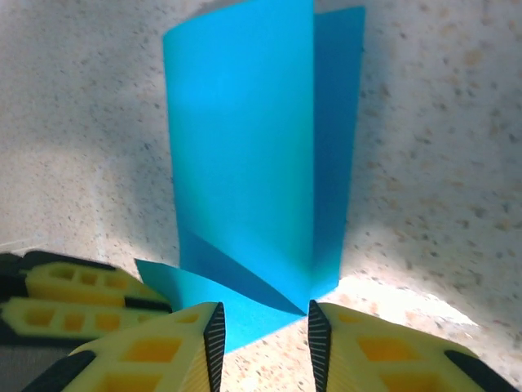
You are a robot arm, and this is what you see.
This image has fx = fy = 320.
Robot, how far are your fingertips from the sheet at [245, 147], in cm? Roughly is fine.
7 centimetres
